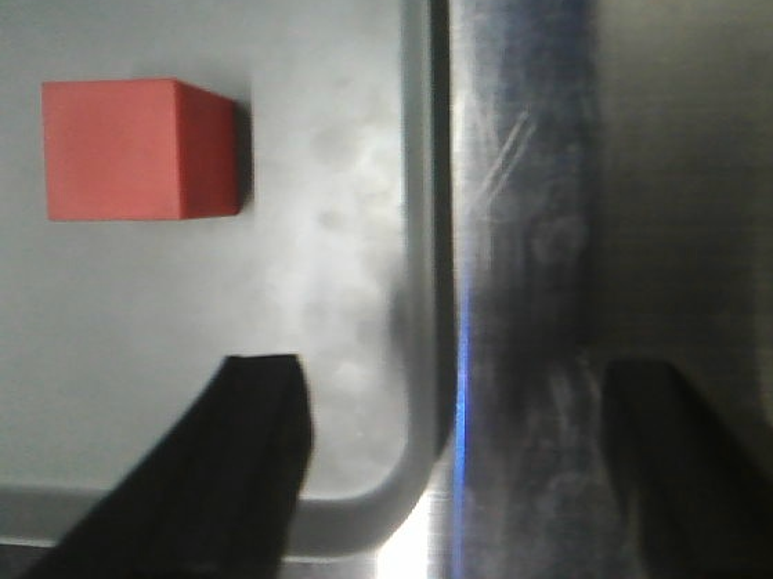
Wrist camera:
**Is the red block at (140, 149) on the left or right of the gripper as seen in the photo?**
left

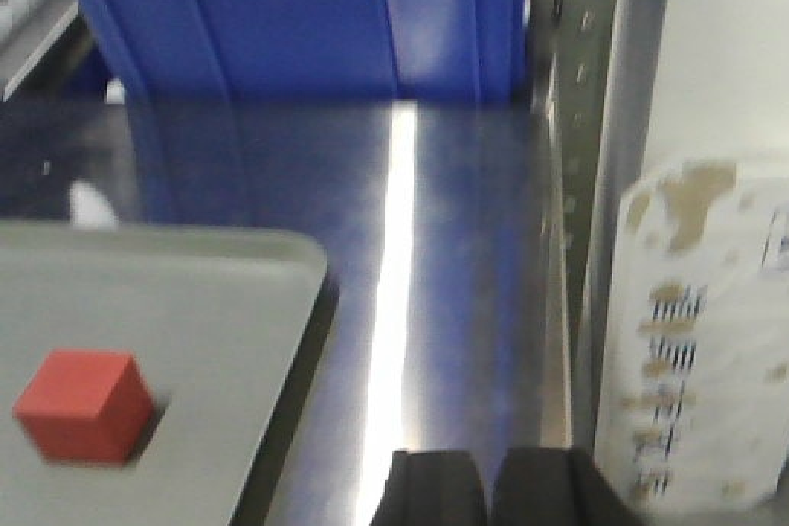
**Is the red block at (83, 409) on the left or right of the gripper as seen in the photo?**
left

